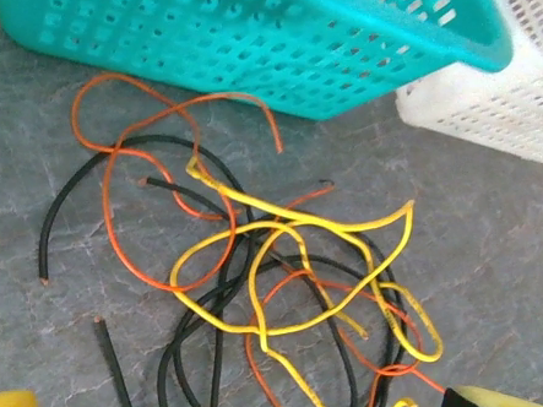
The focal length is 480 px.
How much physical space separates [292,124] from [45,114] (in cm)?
14.7

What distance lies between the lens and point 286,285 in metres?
0.245

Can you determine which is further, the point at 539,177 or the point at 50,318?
the point at 539,177

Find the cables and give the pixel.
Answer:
(261, 309)

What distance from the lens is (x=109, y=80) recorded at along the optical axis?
0.241 m

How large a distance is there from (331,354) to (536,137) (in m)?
0.264

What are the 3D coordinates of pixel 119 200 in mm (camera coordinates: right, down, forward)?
(-69, -1, 214)

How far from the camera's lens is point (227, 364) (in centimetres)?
20.7

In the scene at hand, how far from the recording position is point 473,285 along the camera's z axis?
1.098ft

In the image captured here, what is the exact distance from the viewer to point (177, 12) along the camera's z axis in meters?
0.199

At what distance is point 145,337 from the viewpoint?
19.2cm

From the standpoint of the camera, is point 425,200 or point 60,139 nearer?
point 60,139

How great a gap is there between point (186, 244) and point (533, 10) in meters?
0.469

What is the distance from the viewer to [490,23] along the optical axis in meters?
0.258

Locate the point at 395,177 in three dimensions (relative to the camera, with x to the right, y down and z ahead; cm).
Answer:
(8.4, -1.7, 33.9)

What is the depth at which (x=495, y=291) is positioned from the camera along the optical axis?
346mm

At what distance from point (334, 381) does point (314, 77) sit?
15.5 cm

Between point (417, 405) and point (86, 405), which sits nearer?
point (86, 405)
